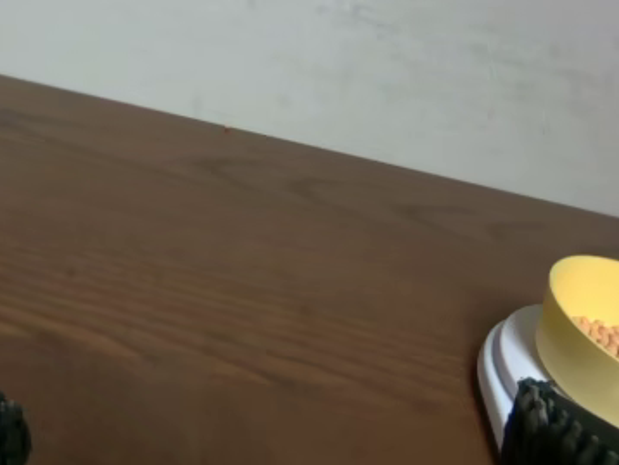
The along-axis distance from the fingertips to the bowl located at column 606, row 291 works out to 23.3 centimeters.
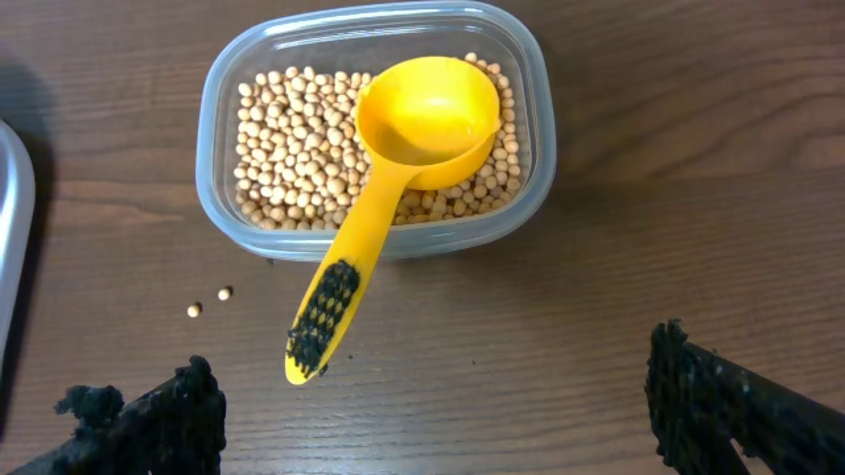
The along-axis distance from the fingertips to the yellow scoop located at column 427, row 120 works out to 14.8 centimeters.
